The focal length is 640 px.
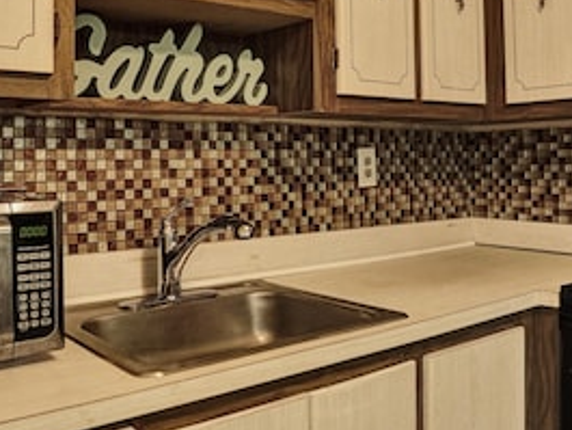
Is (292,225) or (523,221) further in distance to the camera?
(523,221)

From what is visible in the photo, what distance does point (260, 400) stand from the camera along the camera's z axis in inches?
45.5

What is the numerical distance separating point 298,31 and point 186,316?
2.57ft

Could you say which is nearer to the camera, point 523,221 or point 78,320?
point 78,320

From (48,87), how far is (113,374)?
555 mm

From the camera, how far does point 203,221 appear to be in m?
1.77

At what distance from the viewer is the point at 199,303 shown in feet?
5.28

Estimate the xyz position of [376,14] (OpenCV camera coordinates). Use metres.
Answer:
(0.24, -0.55, 1.72)

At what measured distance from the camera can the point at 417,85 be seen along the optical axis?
6.09 feet

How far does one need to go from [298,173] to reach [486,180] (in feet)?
2.96

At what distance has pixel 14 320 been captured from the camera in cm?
104

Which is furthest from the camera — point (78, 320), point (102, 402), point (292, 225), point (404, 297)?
point (292, 225)

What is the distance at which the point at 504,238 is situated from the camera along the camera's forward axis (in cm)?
247

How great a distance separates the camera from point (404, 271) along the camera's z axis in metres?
2.02

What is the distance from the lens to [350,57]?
65.9 inches

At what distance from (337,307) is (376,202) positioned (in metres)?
0.73

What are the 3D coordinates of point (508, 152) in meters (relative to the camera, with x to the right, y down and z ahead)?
(0.82, -0.24, 2.44)

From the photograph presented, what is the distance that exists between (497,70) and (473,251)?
0.68m

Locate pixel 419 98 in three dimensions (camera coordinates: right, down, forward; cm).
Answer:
(38, -34, 187)

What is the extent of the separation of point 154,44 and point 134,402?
0.94 metres

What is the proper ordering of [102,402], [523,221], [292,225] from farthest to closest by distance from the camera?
1. [523,221]
2. [292,225]
3. [102,402]

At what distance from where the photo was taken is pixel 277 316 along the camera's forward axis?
5.56ft

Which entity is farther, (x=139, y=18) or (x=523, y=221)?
(x=523, y=221)
